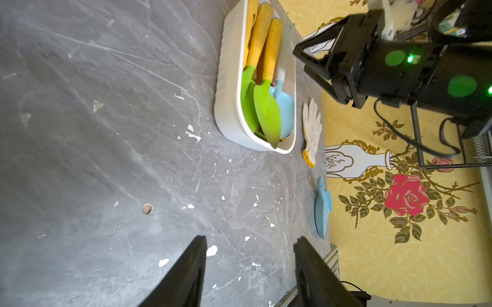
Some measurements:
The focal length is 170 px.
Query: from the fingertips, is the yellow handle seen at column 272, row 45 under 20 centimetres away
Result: nope
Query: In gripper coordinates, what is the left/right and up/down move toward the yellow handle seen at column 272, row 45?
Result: 4.3 centimetres to the right; 10.3 centimetres up
